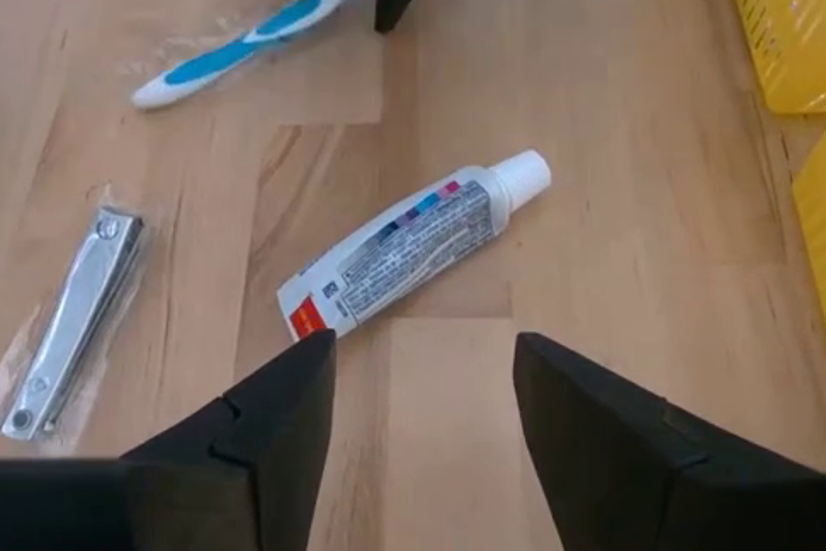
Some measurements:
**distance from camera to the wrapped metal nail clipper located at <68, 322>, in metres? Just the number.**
0.183

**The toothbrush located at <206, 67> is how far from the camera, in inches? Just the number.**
8.9

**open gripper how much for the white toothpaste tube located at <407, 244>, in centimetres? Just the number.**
2.7

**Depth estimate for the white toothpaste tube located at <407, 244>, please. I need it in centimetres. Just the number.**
17.2

